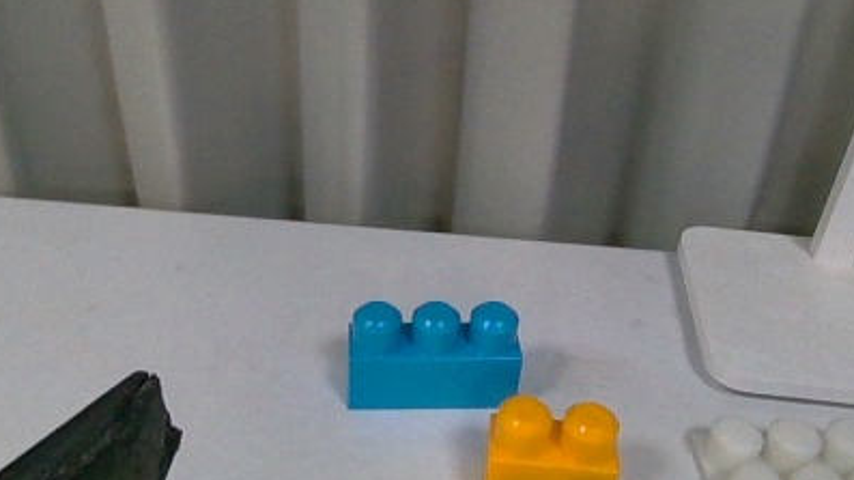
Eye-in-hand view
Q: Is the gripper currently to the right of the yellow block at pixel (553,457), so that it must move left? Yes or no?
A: No
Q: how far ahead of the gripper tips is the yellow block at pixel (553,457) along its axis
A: 0.234 metres more.
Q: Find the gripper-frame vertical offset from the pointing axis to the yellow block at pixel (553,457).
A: The gripper should go 0.234 metres down.
